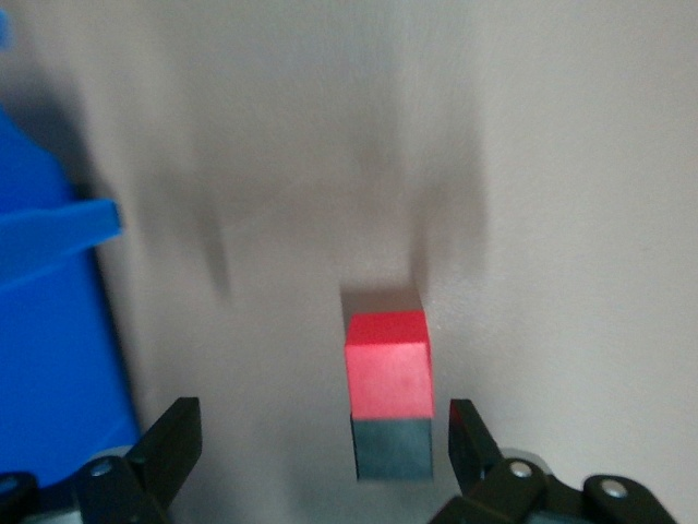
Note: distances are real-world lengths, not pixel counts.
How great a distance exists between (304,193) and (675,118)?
15.1 cm

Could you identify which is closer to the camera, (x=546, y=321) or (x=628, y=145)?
(x=628, y=145)

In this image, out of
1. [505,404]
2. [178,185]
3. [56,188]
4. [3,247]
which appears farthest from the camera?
[505,404]

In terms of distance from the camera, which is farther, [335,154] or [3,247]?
[335,154]

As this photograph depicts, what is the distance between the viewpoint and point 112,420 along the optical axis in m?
0.201

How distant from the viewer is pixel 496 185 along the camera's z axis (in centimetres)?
17.8

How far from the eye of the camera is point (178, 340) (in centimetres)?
21.4

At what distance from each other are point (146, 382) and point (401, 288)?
0.475ft

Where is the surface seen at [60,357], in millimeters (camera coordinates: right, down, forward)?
(-120, 37, 173)

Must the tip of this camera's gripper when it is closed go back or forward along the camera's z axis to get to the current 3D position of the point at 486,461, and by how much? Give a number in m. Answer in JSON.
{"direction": "back", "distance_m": 0.050}

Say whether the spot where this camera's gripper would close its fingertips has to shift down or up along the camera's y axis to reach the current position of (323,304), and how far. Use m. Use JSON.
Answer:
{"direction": "up", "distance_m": 0.044}

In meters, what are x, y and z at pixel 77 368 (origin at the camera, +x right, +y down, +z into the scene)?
(-0.119, 0.044, 0.182)

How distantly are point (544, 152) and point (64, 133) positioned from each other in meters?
0.206

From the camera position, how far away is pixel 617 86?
0.162 meters

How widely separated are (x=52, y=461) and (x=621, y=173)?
0.844 ft

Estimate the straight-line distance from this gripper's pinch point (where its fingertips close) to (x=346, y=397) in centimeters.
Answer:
5.4

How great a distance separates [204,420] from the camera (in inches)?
9.01

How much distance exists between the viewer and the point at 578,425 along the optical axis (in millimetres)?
211

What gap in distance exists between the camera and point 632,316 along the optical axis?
191 millimetres

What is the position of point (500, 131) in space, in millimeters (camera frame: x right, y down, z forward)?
(60, -55, 171)

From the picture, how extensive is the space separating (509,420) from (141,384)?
7.62 inches

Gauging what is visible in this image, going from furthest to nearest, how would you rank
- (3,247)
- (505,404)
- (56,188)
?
(505,404), (56,188), (3,247)

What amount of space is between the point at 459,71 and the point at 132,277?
6.90 inches

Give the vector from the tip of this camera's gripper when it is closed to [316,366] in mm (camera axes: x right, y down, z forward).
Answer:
(-7, -12, 48)

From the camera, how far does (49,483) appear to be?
0.541 feet

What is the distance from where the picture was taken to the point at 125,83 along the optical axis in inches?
6.94

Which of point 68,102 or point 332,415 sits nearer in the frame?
point 68,102
